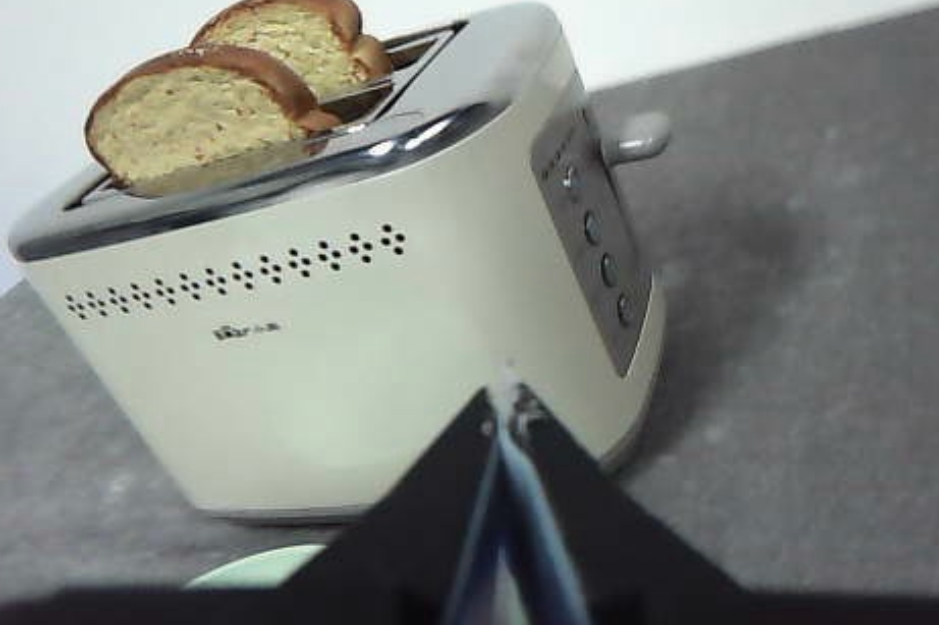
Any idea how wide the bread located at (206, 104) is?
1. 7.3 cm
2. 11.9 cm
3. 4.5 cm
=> 3.
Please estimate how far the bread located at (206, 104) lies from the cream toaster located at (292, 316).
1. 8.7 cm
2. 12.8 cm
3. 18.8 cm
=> 1.
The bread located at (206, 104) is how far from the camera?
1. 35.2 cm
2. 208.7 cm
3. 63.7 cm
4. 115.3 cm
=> 1.
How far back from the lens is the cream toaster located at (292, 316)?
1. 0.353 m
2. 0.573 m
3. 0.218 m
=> 1.
